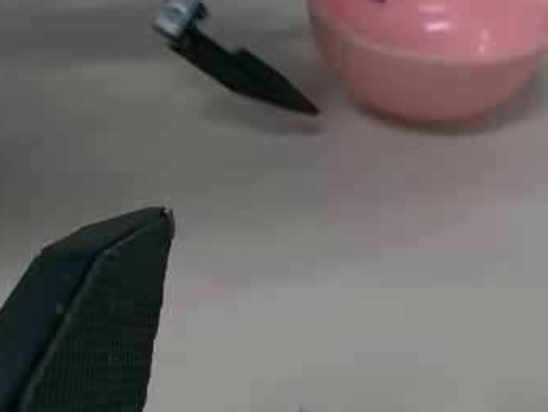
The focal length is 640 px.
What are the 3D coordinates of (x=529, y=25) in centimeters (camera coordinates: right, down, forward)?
(14.0, -9.9, 33.1)

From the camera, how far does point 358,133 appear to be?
31.8 centimetres

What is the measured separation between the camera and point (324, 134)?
31.7cm

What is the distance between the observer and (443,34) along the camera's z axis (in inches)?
13.98

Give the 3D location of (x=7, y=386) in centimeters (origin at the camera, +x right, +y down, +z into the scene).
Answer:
(-2.4, 1.6, 6.2)

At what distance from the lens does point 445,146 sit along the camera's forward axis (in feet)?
1.028

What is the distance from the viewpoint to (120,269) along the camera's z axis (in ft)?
0.271

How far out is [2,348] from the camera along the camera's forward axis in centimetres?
6.6

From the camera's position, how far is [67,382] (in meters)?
0.068

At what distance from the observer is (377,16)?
341mm

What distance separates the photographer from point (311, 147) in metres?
0.309
